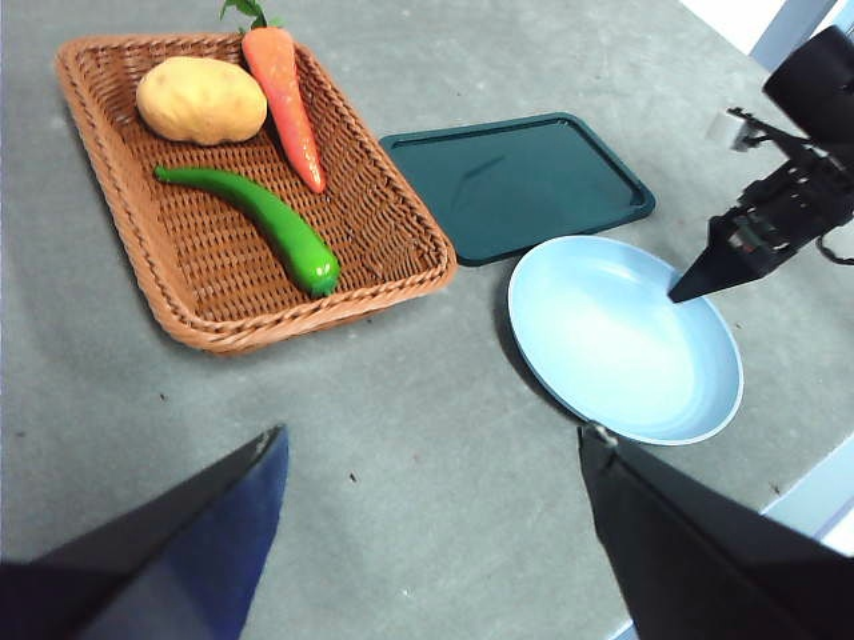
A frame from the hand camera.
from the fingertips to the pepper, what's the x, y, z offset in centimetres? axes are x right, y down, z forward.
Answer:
-9.0, -7.6, 27.4
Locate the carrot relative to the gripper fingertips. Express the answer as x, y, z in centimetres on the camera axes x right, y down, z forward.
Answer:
-12.1, -20.5, 34.8
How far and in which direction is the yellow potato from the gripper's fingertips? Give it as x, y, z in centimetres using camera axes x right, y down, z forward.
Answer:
-17.1, -18.9, 31.1
